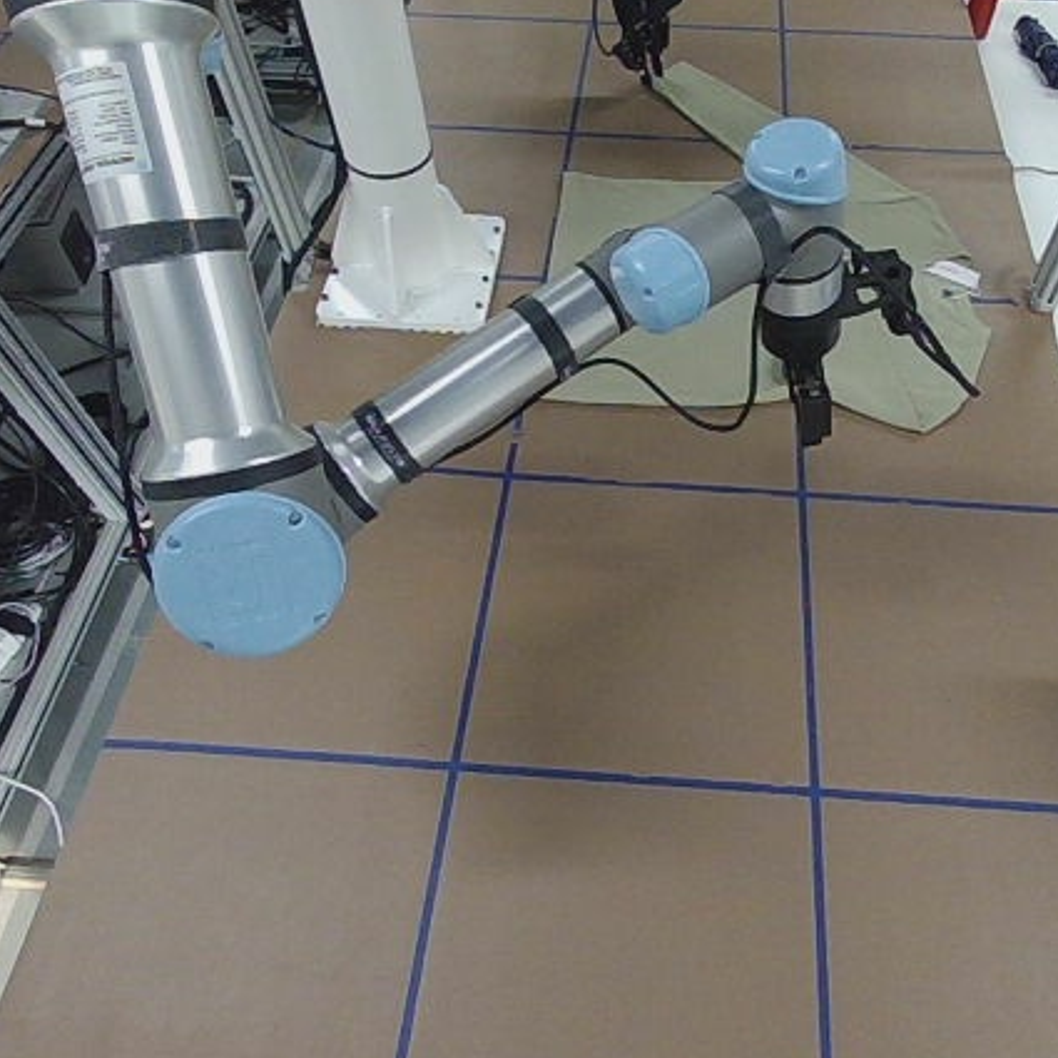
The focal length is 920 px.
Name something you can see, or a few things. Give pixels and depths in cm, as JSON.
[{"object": "white base plate", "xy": [407, 257], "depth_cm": 138.1}, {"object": "dark blue folded umbrella", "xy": [1054, 58], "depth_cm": 199.4}, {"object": "white hang tag", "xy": [944, 270], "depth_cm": 149.2}]
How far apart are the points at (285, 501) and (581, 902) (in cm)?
56.3
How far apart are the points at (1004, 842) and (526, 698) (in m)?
0.543
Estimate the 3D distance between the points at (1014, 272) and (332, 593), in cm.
126.7
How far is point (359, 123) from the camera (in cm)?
120.5
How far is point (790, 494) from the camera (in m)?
1.240
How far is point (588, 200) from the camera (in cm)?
158.3
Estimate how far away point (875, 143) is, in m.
1.702
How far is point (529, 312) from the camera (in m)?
0.785
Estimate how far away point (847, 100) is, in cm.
178.1
